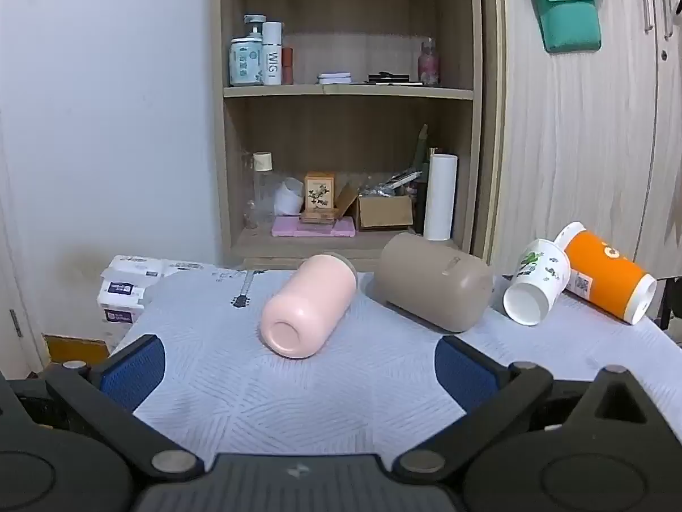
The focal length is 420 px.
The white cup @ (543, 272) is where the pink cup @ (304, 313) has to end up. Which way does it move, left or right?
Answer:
Right.
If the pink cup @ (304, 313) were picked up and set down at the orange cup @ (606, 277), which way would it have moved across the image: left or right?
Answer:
Right.
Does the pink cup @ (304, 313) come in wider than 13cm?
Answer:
No.
